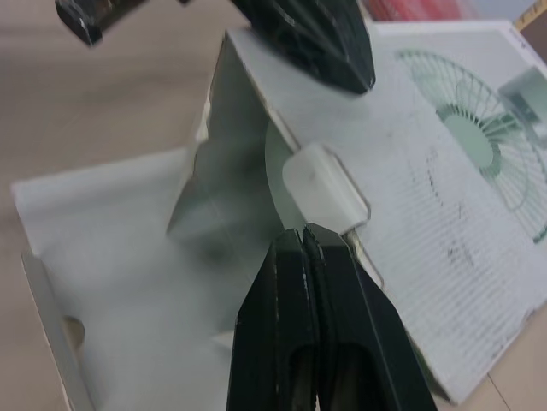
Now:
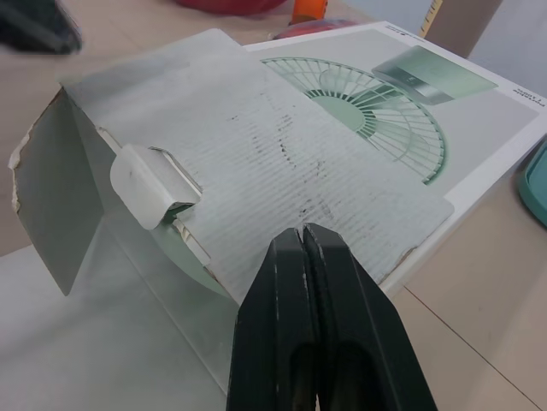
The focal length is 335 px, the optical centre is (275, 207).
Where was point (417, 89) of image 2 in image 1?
[532, 126]
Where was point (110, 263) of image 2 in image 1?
[198, 211]
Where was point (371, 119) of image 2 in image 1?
[497, 155]
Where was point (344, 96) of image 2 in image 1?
[476, 119]
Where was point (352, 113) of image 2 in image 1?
[483, 143]
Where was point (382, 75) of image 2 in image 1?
[506, 100]
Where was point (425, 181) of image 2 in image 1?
[537, 239]
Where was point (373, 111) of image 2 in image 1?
[498, 145]
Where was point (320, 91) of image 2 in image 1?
[456, 107]
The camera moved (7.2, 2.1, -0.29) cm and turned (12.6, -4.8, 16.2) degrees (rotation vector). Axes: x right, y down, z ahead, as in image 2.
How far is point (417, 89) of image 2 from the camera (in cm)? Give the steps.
Match in image 1: (532, 126)
Lens distortion: small
Corrected for the turn = (532, 126) rotated by (-12.6, 4.8, -16.2) degrees = (540, 125)
Shift in x = 540 - 417 = 123 px
Pixels from centre = 540 - 275 = 265 px
Depth = (focal length * move right - pixels from centre * move ahead) / shift = (335 * 7.2 - 265 * (-0.29)) / 123 = (2412 - (-76.85)) / 123 = 2488.85 / 123 = 20.2 cm
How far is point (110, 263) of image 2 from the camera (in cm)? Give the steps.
Match in image 1: (198, 211)
Lens distortion: small
Corrected for the turn = (198, 211) rotated by (-12.6, 4.8, -16.2) degrees = (239, 303)
Shift in x = 239 - 110 = 129 px
Pixels from centre = 239 - 275 = -36 px
Depth = (focal length * move right - pixels from centre * move ahead) / shift = (335 * 7.2 - (-36) * (-0.29)) / 129 = (2412 - 10.44) / 129 = 2401.56 / 129 = 18.6 cm
